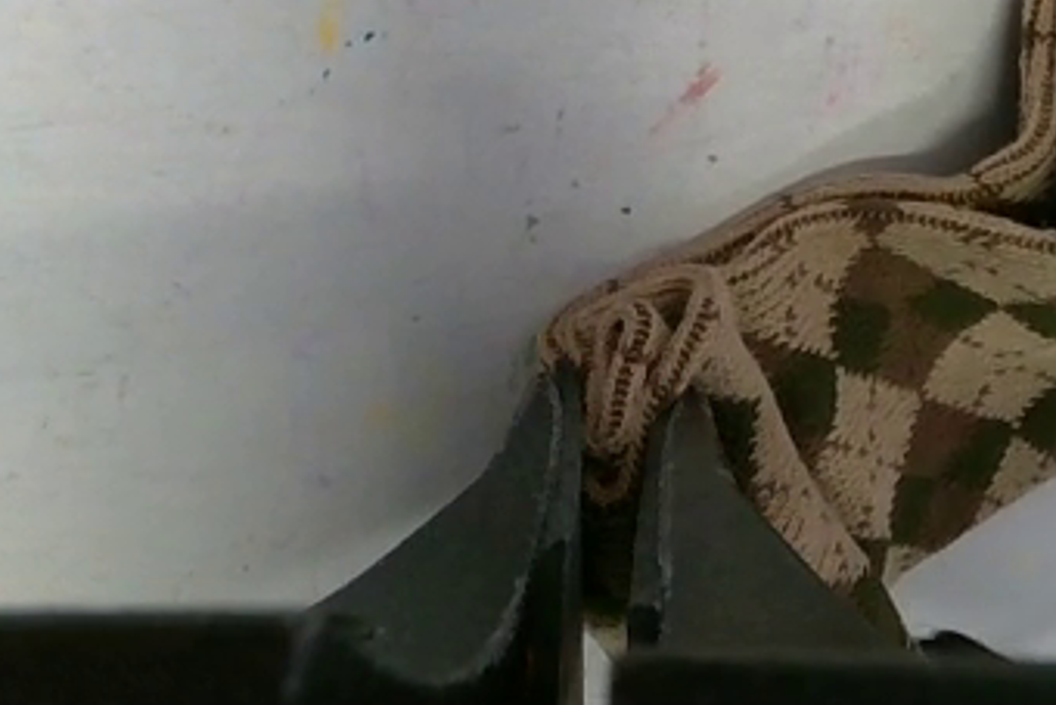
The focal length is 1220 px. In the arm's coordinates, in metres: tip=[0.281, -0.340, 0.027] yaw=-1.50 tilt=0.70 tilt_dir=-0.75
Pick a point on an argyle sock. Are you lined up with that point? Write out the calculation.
Argyle sock: pixel (905, 346)
Where the gripper would land if it went straight down: (571, 349)
Gap right in the image ≈ 0.050 m
Gap up in the image ≈ -0.008 m
Image right, in the arm's axes = (cos(yaw), sin(yaw)) = (cos(-1.50), sin(-1.50)) = (0.071, -0.997)
Image up, in the arm's axes = (-sin(yaw), cos(yaw)) = (0.997, 0.071)
Move = gap right · image right + gap up · image up = 0.050 · (0.071, -0.997) + (-0.008) · (0.997, 0.071) = (-0.004, -0.050) m
Target = tip + move = (0.281, -0.340) + (-0.004, -0.050) = (0.277, -0.390) m
Distance to move = √((-0.004)² + (-0.050)²) = 0.050 m
Lined up (within 0.02 m)? 0.050 ≥ 0.02, so no
